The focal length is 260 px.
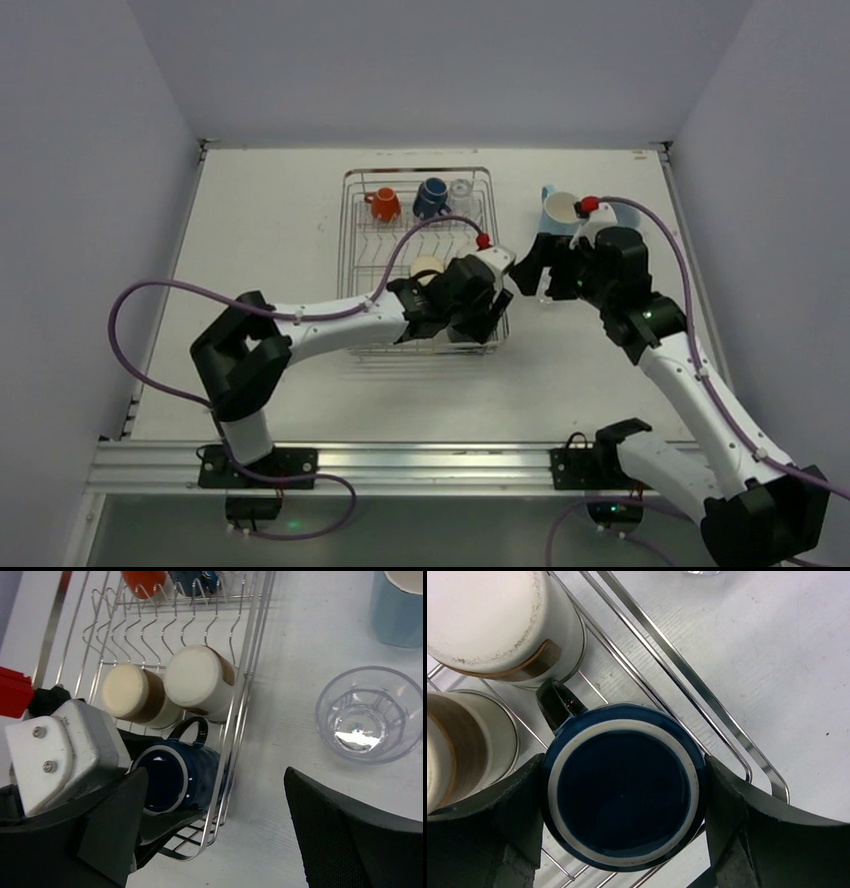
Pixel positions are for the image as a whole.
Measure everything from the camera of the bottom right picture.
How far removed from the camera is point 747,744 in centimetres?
23.3

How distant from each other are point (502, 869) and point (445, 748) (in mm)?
72

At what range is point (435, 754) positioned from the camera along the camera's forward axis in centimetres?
11.6

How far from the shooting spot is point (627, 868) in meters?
0.117

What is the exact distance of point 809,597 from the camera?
22.5cm

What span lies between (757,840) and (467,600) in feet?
0.453

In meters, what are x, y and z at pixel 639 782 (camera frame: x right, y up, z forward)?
(-0.001, -0.023, 0.115)

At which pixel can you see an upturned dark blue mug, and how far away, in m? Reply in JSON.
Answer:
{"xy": [626, 786], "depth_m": 0.115}

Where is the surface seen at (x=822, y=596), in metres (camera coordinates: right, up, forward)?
(0.159, 0.119, 0.226)

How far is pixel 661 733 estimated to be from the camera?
113mm

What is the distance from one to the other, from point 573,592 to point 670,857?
21.1 centimetres

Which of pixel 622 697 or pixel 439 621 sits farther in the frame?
pixel 622 697

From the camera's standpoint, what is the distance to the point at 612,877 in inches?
9.28

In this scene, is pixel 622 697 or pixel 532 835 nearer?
pixel 532 835

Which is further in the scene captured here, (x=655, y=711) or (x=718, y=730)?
(x=718, y=730)

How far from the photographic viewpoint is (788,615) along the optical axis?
0.738ft

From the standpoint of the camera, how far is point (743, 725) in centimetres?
23.1

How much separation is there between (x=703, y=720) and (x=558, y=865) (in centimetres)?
18.3
